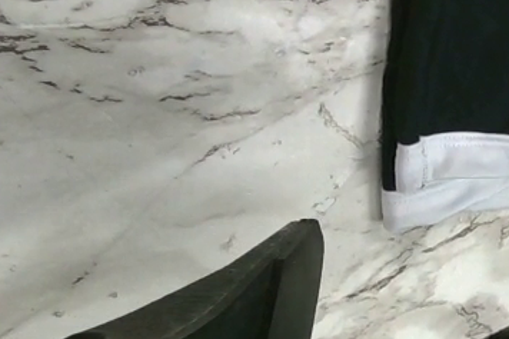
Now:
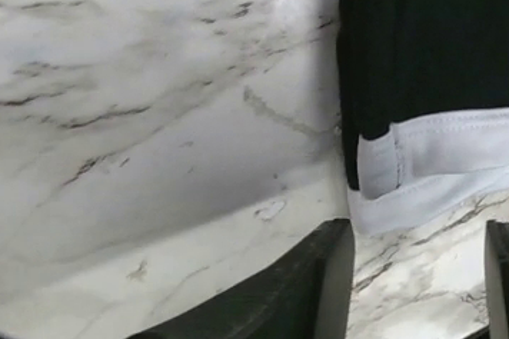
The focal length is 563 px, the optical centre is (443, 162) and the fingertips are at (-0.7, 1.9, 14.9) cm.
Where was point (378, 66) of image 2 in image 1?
[414, 91]
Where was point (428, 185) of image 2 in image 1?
[441, 192]
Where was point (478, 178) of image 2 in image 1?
[478, 190]
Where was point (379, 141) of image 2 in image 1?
[412, 147]
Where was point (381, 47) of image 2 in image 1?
[417, 78]
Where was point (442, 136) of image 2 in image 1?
[454, 149]
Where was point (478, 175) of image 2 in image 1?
[479, 185]
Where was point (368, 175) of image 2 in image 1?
[403, 173]
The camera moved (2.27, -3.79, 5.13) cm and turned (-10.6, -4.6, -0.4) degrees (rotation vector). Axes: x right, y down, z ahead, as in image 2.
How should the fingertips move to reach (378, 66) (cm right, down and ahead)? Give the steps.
In image 1: (414, 91)
Lens distortion: small
Corrected for the turn = (414, 91) rotated by (10.6, 4.6, 0.4) degrees = (460, -19)
Parallax in y = -19 - 66 = -85 px
Pixels from centre = -19 - 162 = -181 px
Depth = (focal length · move down - pixels from centre · move ahead) / parallax = (563 · (-3.79) - (-181) · 5.13) / (-85) = (-2133.77 - (-928.53)) / (-85) = -1205.24 / (-85) = 14.2 cm
Right of the camera = (x - centre x) · depth / focal length = (378 - 443) · 14.2 / 563 = -1.6 cm
Down from the camera = (y - centre y) · depth / focal length = (66 - 162) · 14.2 / 563 = -2.4 cm
Offset = (right, down, depth) - fingertips = (-1.6, -2.4, 14.2) - (-0.7, 1.9, 14.9) = (-0.9, -4.3, -0.7) cm
Is that point where the fingertips would close? no
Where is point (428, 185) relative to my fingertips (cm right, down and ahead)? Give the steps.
In image 1: (441, 192)
Lens distortion: small
Corrected for the turn = (441, 192) rotated by (10.6, 4.6, 0.4) degrees = (487, 87)
Parallax in y = 87 - 185 = -98 px
Pixels from centre = 87 - 162 = -75 px
Depth = (focal length · move down - pixels from centre · move ahead) / parallax = (563 · (-3.79) - (-75) · 5.13) / (-98) = (-2133.77 - (-384.75)) / (-98) = -1749.02 / (-98) = 17.8 cm
Right of the camera = (x - centre x) · depth / focal length = (428 - 443) · 17.8 / 563 = -0.5 cm
Down from the camera = (y - centre y) · depth / focal length = (185 - 162) · 17.8 / 563 = 0.7 cm
Offset = (right, down, depth) - fingertips = (-0.5, 0.7, 17.8) - (-0.7, 1.9, 14.9) = (0.2, -1.2, 2.9) cm
Is that point where the fingertips would close? no
